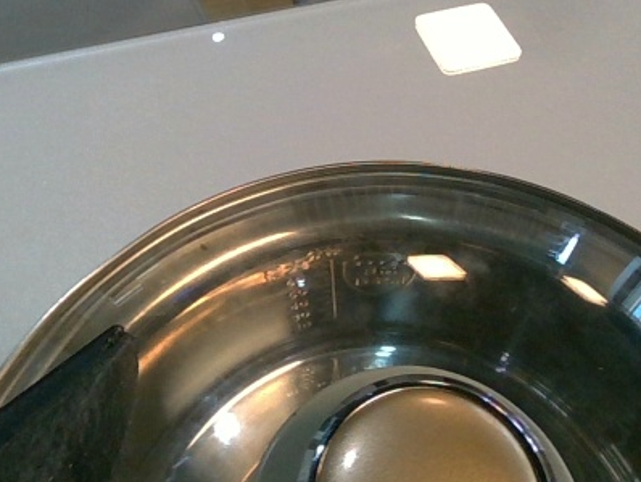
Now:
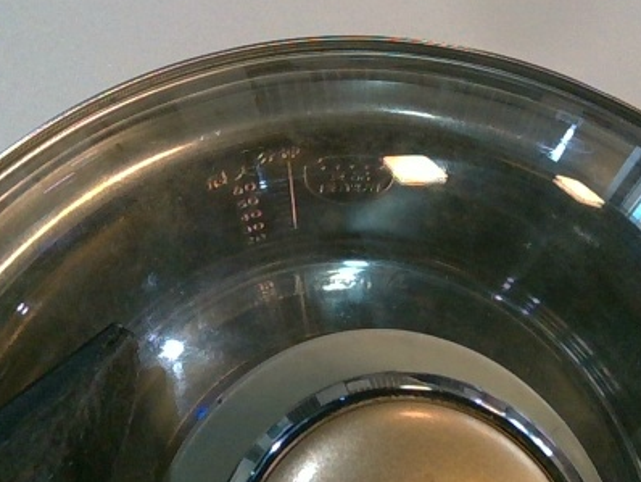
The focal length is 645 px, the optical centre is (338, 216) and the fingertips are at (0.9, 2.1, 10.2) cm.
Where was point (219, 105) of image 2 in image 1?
[279, 214]
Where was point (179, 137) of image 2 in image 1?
[249, 239]
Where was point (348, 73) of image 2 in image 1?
[382, 188]
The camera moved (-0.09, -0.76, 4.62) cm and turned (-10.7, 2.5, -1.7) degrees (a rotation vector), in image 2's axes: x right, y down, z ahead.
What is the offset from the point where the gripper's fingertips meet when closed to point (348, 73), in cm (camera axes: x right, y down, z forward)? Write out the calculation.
In image 1: (382, 188)
Lens distortion: small
Corrected for the turn = (382, 188) rotated by (10.7, -2.5, 1.7) degrees = (357, 66)
Parallax in x = 357 − 348 = 9 px, too small to triangulate
Depth by eye ≈ 18.0 cm
Right of the camera = (x − centre x) × depth ÷ focal length = (348 − 338) × 18.0 ÷ 645 = 0.3 cm
Down from the camera = (y − centre y) × depth ÷ focal length = (73 − 216) × 18.0 ÷ 645 = -4.0 cm
From the fingertips = (right, down, depth) − fingertips = (0.3, -4.0, 18.0) − (0.9, 2.1, 10.2) = (-0.6, -6.1, 7.8) cm
Between the fingers? no
